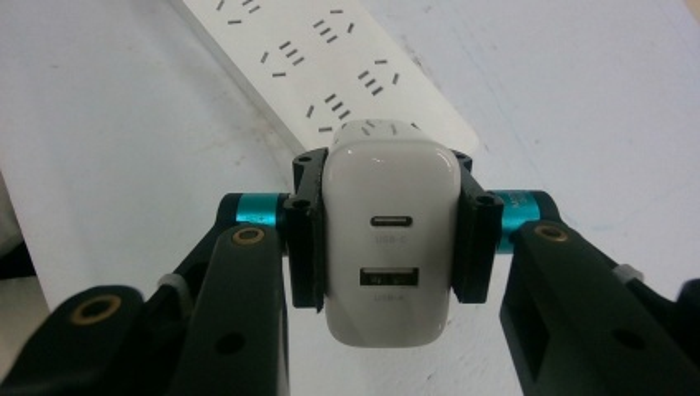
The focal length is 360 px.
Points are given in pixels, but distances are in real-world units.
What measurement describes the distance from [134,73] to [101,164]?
61mm

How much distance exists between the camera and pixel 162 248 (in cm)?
20.4

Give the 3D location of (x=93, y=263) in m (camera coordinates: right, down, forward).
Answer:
(-0.143, 0.037, 0.198)

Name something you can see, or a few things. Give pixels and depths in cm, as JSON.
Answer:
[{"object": "strip", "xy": [322, 56], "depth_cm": 21.1}, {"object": "white USB charger", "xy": [387, 273], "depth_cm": 9.7}]

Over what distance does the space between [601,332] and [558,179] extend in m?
0.226

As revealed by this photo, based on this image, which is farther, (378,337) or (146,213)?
(146,213)

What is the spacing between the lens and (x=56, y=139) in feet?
0.688

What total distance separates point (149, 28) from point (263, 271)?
0.236 meters

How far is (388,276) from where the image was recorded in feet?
0.318

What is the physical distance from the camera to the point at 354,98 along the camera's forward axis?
208mm

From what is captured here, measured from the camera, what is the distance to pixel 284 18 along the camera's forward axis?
213mm

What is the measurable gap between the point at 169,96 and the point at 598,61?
0.311 meters

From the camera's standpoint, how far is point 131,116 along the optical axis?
218mm

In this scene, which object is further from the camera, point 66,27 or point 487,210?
point 66,27

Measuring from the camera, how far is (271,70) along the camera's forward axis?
0.205 metres

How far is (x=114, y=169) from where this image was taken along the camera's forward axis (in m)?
0.210

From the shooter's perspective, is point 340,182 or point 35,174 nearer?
point 340,182

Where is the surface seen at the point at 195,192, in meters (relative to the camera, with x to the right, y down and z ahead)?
(-0.092, -0.003, 0.214)
